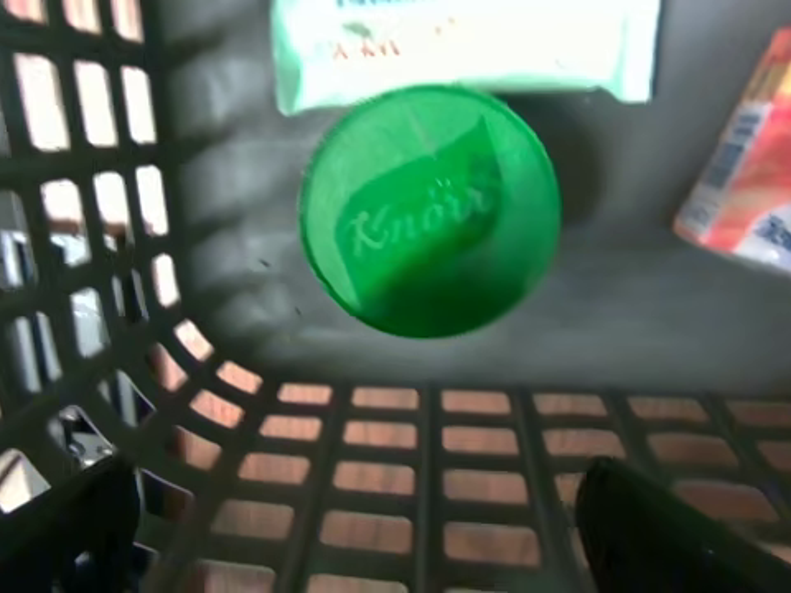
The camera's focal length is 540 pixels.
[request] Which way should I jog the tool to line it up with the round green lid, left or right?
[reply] Right
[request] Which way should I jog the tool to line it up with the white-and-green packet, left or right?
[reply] Right
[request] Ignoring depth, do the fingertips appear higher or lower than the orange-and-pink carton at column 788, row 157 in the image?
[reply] Lower
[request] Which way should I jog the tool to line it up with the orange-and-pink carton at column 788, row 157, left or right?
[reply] Right
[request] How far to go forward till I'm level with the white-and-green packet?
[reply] 12.4 centimetres
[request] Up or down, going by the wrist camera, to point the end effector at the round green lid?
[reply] Up
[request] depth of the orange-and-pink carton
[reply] 17.0 centimetres
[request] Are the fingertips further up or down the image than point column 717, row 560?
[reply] Up
